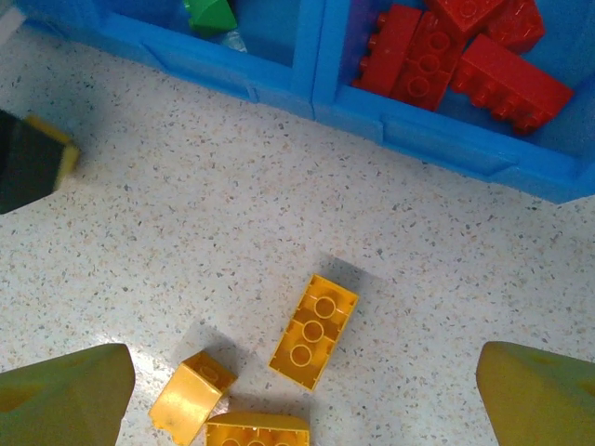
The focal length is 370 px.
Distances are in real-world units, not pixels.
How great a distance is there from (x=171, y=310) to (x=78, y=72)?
204mm

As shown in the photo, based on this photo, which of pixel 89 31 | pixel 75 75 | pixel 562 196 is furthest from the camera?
pixel 75 75

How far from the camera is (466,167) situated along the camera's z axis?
0.690ft

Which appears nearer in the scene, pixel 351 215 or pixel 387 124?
pixel 387 124

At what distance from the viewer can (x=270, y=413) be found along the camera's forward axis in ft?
0.779

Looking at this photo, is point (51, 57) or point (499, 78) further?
point (51, 57)

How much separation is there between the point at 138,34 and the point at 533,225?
27.4 centimetres

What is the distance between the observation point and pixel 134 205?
267 mm

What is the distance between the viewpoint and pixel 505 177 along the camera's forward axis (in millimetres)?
199

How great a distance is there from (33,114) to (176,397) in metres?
0.246

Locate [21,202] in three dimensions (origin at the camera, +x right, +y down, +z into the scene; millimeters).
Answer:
(-173, -15, 224)

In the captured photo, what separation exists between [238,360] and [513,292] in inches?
7.22

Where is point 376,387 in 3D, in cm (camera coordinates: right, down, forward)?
(5.0, 10.3, 23.1)

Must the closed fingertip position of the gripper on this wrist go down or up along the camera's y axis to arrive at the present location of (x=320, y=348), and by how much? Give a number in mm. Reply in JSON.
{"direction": "down", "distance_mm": 39}

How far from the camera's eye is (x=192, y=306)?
253 millimetres

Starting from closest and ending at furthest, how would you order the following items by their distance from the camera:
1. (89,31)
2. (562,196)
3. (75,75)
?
(562,196), (89,31), (75,75)

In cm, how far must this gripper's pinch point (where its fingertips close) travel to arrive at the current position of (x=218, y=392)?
14.3

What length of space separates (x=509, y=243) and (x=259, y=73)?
0.611 ft

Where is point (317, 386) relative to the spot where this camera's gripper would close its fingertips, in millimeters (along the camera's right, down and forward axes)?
(11, 70, 143)

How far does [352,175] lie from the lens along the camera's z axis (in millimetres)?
249

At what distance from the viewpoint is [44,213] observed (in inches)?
10.85

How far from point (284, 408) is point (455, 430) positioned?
0.107m

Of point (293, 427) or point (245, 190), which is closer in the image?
point (293, 427)

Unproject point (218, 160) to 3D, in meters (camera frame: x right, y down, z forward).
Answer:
(-0.058, -0.048, 0.263)

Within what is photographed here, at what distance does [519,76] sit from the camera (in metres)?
0.208

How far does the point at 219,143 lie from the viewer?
264 mm

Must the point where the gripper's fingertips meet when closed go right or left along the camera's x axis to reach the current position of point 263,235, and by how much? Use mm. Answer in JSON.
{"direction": "left", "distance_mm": 26}
